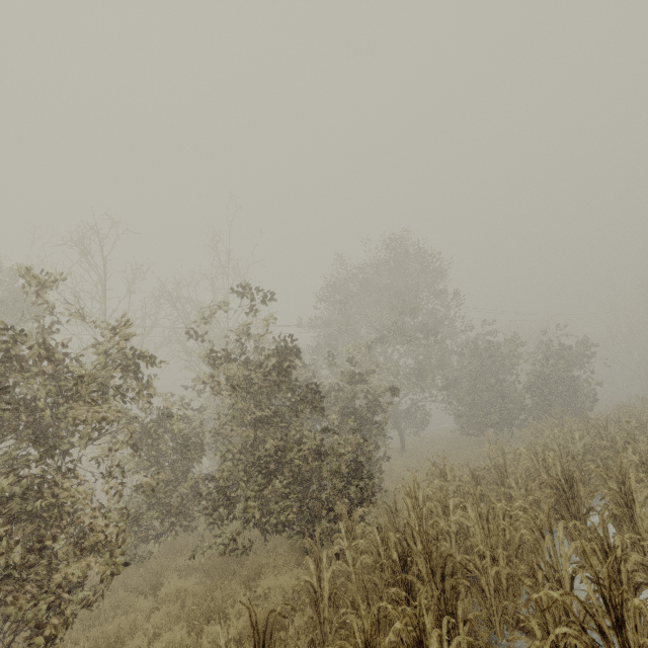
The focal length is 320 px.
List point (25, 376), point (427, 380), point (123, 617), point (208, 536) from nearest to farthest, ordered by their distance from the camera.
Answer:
point (25, 376) → point (123, 617) → point (208, 536) → point (427, 380)

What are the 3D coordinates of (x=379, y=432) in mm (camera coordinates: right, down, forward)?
(2122, 4186, 12461)

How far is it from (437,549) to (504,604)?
123 cm

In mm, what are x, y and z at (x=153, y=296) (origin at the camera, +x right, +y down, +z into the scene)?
(-8425, -1375, 16000)

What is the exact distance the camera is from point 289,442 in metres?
7.37

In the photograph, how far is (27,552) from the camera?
13.1 ft

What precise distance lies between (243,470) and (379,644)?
4.68m

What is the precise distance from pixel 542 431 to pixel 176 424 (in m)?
14.3

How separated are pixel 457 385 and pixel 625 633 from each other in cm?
1950

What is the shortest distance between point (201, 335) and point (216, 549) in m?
4.37

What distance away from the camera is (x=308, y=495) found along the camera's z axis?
23.8ft

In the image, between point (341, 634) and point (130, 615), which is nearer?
point (341, 634)

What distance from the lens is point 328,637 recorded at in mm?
4426

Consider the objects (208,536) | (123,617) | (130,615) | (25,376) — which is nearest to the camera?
(25,376)

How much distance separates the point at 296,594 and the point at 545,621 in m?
4.04

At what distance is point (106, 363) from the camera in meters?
4.96

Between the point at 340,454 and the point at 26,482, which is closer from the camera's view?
the point at 26,482

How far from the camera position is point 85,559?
4488 mm

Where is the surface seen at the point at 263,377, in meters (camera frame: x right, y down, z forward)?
(-1.27, 1.12, 6.82)

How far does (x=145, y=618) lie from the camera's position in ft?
20.1

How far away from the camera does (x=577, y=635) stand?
103 inches

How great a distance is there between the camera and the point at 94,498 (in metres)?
14.0

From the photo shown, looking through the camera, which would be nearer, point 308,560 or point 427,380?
point 308,560
